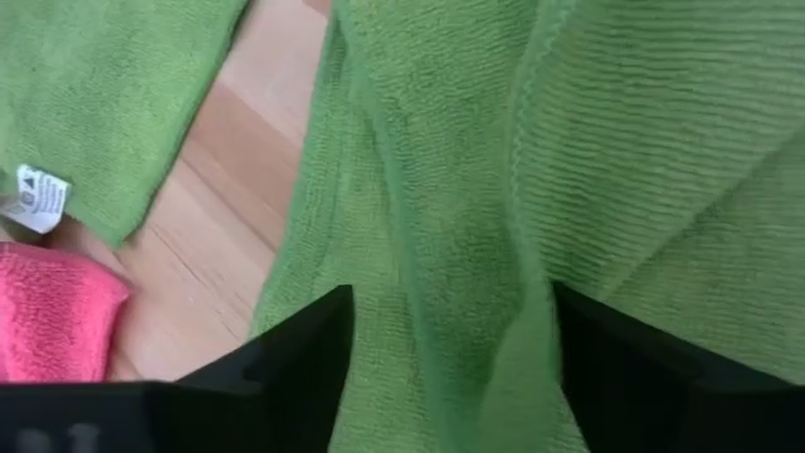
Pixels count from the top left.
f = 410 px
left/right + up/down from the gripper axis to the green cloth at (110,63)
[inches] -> 5.4 inches left, 2.5 inches up
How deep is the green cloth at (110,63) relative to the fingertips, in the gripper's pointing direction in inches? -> 3.5 inches
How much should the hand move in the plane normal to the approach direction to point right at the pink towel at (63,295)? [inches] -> 6.0 inches left, 1.1 inches down
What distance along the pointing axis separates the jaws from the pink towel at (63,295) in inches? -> 2.0 inches
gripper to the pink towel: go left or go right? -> left
